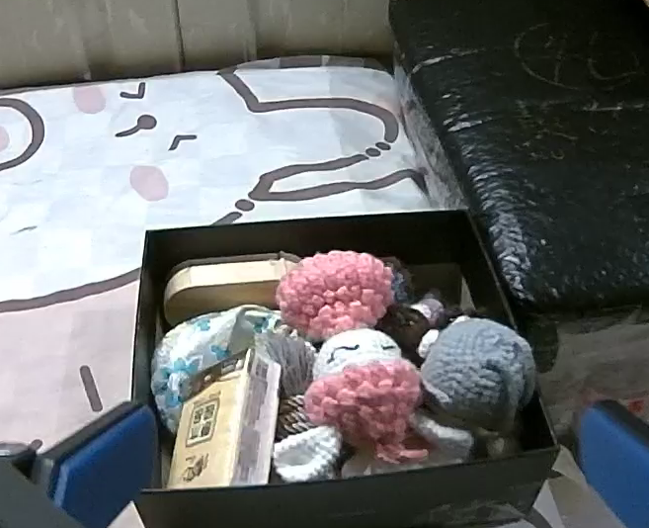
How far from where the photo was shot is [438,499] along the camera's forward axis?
33.5 centimetres

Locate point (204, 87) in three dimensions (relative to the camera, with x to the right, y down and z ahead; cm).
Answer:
(-10.9, -15.7, 64.3)

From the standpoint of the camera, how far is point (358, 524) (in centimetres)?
34.2

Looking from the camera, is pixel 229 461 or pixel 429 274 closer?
pixel 229 461

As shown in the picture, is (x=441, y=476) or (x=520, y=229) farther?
(x=520, y=229)

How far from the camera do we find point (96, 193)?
0.553m

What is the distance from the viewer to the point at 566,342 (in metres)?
0.411

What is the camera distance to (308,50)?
67.8 cm

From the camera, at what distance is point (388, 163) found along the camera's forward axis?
1.900 feet

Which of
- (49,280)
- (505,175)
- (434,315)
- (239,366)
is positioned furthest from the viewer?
(49,280)

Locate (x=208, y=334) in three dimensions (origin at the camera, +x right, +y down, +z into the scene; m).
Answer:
(-0.064, 0.039, 0.402)

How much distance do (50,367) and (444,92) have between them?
1.078 ft

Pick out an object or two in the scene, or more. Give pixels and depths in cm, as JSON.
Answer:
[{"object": "yellow tissue pack", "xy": [222, 422], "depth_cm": 33.5}, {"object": "black wrapped block", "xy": [608, 165], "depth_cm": 44.7}, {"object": "black open box", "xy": [350, 507], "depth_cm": 33.0}, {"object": "grey crochet toy", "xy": [477, 364], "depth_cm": 33.3}]

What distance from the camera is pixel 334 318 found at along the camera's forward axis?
0.368 metres

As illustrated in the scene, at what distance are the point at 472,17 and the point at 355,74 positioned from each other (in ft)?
0.424

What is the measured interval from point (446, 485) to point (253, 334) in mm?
145

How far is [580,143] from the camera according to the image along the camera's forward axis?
0.461m

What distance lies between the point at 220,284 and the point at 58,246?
15.8 centimetres
